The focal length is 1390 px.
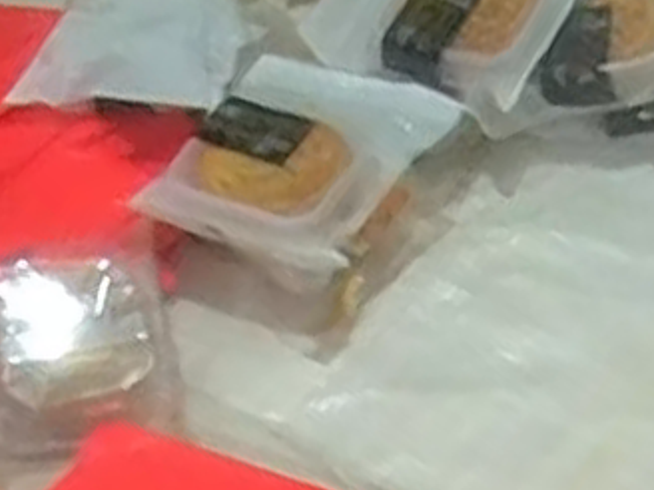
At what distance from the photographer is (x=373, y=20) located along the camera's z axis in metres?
0.662

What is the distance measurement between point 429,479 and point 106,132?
235 mm

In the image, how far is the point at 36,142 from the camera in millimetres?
653

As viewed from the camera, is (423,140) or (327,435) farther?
(423,140)

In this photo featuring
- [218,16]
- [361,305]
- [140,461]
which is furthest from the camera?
[218,16]

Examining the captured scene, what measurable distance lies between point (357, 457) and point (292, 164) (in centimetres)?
13.2

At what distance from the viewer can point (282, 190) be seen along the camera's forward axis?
0.599 metres

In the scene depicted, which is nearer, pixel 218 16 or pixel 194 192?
pixel 194 192

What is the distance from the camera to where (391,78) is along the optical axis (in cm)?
65.6

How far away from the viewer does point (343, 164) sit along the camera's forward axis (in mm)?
622

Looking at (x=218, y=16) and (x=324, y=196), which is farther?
(x=218, y=16)

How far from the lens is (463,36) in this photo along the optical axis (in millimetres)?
649

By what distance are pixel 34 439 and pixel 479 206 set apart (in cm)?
23.7

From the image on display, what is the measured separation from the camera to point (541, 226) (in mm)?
650

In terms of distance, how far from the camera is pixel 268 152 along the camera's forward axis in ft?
2.007

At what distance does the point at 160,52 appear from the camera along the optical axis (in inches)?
25.98

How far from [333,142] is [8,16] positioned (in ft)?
0.750

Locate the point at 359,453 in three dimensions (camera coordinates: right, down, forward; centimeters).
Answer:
(1.3, 8.5, 56.6)

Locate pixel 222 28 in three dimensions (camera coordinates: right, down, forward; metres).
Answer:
(-0.052, -0.107, 0.682)

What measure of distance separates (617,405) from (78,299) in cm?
22.4

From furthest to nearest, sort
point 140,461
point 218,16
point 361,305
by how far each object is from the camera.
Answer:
point 218,16, point 361,305, point 140,461

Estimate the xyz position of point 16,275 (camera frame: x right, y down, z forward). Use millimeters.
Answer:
(-129, 13, 571)
